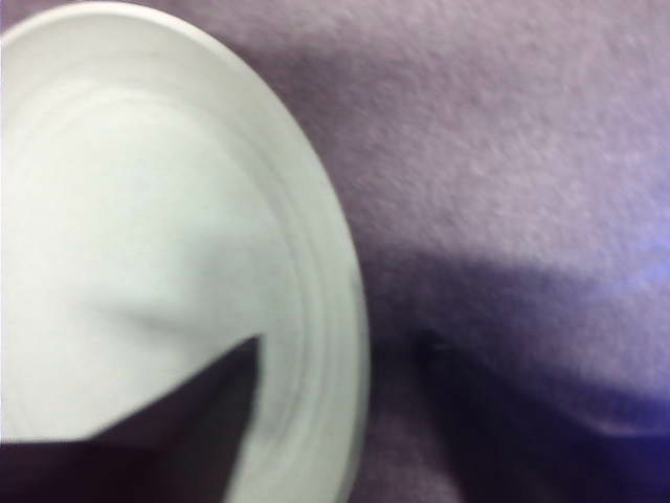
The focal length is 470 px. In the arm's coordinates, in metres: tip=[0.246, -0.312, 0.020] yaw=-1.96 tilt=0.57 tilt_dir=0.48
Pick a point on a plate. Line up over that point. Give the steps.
Plate: at (175, 230)
Where the gripper would land: (352, 344)
Gap right in the image ≈ -0.068 m
Gap up in the image ≈ 0.035 m
Image right, in the arm's axes = (cos(yaw), sin(yaw)) = (cos(-1.96), sin(-1.96)) = (-0.379, -0.925)
Image up, in the arm's axes = (-sin(yaw), cos(yaw)) = (0.925, -0.379)
Move = gap right · image right + gap up · image up = -0.068 · (-0.379, -0.925) + 0.035 · (0.925, -0.379) = (0.058, 0.050) m
Goal = tip + move = (0.246, -0.312) + (0.058, 0.050) = (0.304, -0.262) m
Distance to move = √(0.058² + 0.050²) = 0.077 m
Already lined up (within 0.02 m)? 0.077 ≥ 0.02, so no
